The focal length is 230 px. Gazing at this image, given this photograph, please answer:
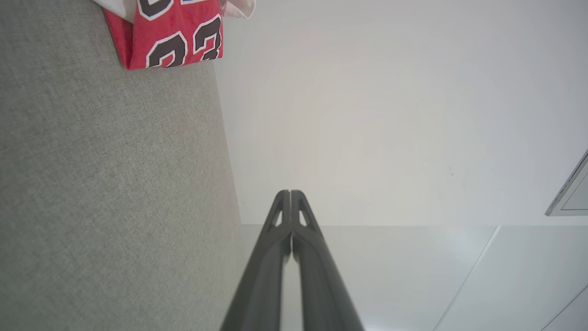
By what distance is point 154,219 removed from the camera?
0.197m

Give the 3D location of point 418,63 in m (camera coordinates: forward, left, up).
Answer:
(0.555, -0.306, 0.278)

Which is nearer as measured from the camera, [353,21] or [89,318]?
[89,318]

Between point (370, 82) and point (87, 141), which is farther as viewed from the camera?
point (370, 82)

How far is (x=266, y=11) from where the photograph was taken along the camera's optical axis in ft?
1.668

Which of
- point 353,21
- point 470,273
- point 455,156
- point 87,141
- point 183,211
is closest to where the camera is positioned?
point 87,141

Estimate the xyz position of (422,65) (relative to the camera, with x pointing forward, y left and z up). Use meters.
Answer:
(0.556, -0.319, 0.273)

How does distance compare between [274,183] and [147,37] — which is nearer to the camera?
[147,37]

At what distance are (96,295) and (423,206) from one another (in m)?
0.889

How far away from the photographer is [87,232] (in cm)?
13.5

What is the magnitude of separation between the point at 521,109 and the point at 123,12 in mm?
868

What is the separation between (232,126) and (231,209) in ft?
1.013

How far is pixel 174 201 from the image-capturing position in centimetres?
22.9

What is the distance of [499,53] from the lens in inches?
20.76

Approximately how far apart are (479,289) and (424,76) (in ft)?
3.598

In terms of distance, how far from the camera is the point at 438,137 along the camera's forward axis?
0.656m

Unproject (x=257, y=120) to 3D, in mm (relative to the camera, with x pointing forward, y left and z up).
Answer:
(643, 110, 155)

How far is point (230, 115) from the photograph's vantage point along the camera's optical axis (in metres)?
0.636

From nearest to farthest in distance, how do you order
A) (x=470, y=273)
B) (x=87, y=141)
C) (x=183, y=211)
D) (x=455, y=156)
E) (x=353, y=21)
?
1. (x=87, y=141)
2. (x=183, y=211)
3. (x=353, y=21)
4. (x=455, y=156)
5. (x=470, y=273)

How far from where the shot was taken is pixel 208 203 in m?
0.314

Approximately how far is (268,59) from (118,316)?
56.9cm

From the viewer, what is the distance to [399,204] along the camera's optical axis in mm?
800

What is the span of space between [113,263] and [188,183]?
0.378 ft
